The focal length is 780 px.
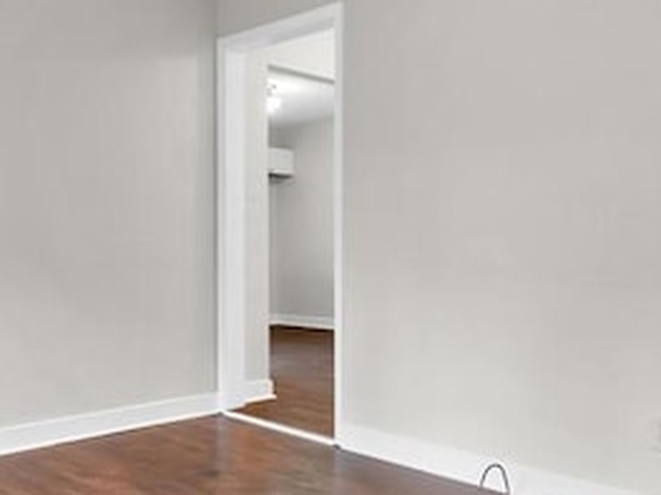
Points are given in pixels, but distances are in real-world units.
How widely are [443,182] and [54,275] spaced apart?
2068 mm

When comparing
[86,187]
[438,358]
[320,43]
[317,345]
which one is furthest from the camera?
[317,345]

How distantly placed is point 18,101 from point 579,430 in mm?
3058

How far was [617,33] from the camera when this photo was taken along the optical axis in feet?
9.30

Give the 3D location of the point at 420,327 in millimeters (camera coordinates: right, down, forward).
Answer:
(428, 374, 3545)

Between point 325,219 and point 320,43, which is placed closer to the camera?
point 320,43

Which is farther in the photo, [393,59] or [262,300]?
[262,300]

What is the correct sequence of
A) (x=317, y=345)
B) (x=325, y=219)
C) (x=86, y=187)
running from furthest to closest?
(x=325, y=219)
(x=317, y=345)
(x=86, y=187)

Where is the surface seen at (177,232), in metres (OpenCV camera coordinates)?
(-0.87, -0.08, 4.62)

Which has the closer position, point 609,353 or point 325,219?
point 609,353

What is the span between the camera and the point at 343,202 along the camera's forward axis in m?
3.94

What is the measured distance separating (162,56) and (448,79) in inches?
73.5

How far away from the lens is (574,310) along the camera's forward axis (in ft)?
9.67

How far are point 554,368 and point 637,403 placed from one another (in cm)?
37

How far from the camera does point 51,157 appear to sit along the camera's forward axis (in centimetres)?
411

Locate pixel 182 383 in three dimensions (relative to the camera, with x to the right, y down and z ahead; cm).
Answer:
(-85, 80, 462)

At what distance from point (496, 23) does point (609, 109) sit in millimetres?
676

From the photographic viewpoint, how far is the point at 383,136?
374 centimetres

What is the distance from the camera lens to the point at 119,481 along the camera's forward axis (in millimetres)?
3421

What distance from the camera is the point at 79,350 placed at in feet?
13.8

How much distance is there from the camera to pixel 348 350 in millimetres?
3866

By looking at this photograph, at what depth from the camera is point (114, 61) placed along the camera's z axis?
4.35 m

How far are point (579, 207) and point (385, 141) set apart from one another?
111 cm
